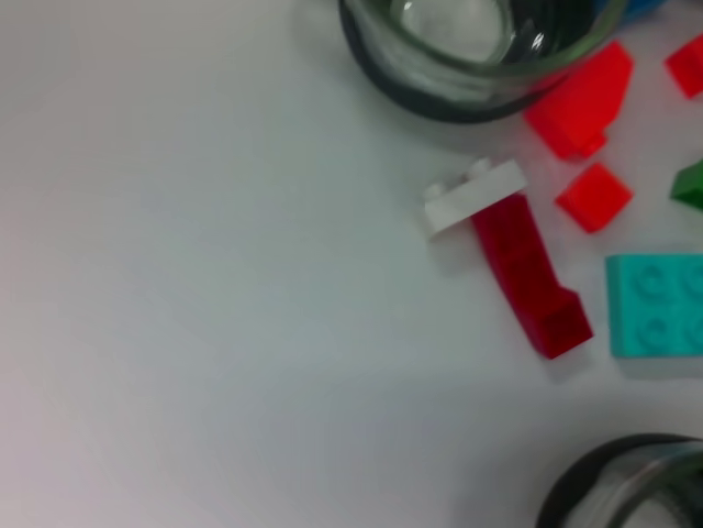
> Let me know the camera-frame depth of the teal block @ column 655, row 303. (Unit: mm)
about 209 millimetres
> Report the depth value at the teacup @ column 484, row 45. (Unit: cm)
about 22.0 centimetres
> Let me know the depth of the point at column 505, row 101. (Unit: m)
about 0.192 metres
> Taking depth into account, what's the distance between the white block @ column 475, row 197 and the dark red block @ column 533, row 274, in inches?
about 1.2 inches
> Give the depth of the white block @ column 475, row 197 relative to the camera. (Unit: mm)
about 209 millimetres
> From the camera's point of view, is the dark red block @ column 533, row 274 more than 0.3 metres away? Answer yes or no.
no
